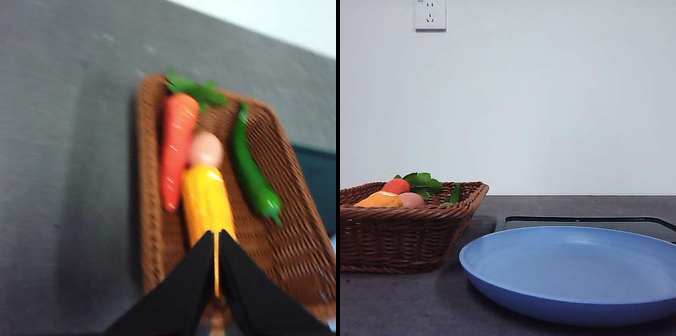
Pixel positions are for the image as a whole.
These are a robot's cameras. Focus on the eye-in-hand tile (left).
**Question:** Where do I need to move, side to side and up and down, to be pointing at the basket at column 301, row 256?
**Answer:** Right: 8.9 cm, then down: 15.4 cm.

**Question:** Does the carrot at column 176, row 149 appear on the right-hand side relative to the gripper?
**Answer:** No.

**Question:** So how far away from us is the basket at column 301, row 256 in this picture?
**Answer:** 36.1 cm.

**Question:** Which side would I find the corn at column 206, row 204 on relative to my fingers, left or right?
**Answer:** Left.

